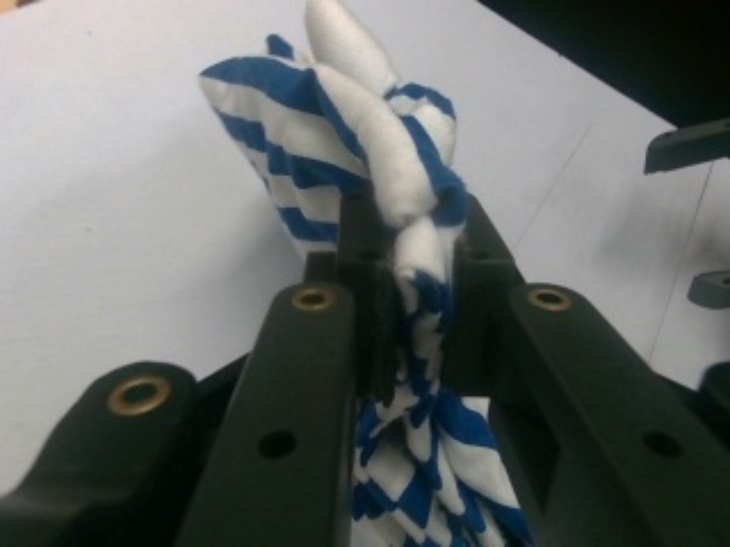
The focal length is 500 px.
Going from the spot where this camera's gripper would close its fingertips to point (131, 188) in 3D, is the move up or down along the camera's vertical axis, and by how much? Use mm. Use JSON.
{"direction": "up", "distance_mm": 36}

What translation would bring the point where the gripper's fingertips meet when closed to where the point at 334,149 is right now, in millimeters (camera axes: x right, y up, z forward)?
(-13, 24, 8)

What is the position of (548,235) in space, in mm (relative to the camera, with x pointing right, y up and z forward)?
(108, 22, 289)

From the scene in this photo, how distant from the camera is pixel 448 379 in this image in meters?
0.093

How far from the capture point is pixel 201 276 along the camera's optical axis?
0.220 m

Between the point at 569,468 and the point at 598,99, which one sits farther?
the point at 598,99

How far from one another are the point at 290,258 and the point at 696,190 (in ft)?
0.988

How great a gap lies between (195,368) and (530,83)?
0.312 m

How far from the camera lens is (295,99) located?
115 mm

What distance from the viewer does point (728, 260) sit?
320 millimetres

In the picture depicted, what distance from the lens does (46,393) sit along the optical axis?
0.594ft

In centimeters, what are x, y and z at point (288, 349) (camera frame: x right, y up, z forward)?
(-1.0, -1.0, 6.7)

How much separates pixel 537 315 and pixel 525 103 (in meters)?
0.317

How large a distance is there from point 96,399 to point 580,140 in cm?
35.6

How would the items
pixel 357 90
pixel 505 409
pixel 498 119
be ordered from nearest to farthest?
pixel 505 409 → pixel 357 90 → pixel 498 119

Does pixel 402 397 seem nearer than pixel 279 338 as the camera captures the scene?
No

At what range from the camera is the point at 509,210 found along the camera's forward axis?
0.954 feet

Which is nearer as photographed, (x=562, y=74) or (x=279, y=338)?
(x=279, y=338)

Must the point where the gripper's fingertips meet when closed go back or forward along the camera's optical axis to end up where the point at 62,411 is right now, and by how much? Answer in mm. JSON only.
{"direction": "forward", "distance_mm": 72}

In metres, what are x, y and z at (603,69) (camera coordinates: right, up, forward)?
(0.213, 0.182, 0.437)

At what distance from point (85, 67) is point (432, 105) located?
0.235 m

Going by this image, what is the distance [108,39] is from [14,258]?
0.145 meters

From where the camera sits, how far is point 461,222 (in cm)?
9.8

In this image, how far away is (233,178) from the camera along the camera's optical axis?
251mm

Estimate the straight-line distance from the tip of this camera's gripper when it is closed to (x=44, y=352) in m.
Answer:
0.155

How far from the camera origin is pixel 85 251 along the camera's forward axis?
0.213m

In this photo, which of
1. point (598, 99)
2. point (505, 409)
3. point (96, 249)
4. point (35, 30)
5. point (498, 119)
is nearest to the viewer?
point (505, 409)
